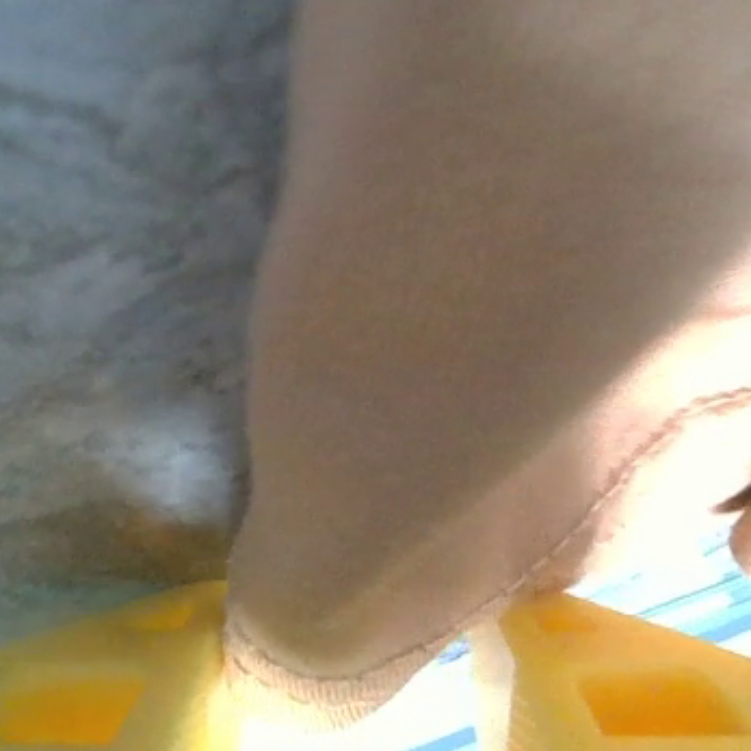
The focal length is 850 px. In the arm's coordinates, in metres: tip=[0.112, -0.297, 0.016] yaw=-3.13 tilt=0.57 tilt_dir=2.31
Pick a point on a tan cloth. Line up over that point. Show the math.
Tan cloth: pixel (492, 416)
Spot straight below the gripper: (358, 623)
Error right in the image: about 0.008 m
Error up in the image: about 0.040 m
Image right, in the arm's axes = (cos(yaw), sin(yaw)) = (cos(-3.13), sin(-3.13)) = (-1.000, -0.012)
Image up, in the arm's axes = (-sin(yaw), cos(yaw)) = (0.012, -1.000)
Move = error right * image right + error up * image up = 0.008 * (-1.000, -0.012) + 0.040 * (0.012, -1.000) = (-0.008, -0.040) m
Target = tip + move = (0.112, -0.297) + (-0.008, -0.040) = (0.104, -0.337) m
Distance to move = sqrt((-0.008)^2 + (-0.040)^2) = 0.041 m
Lined up already (within 0.02 m)? 0.041 >= 0.02, so no
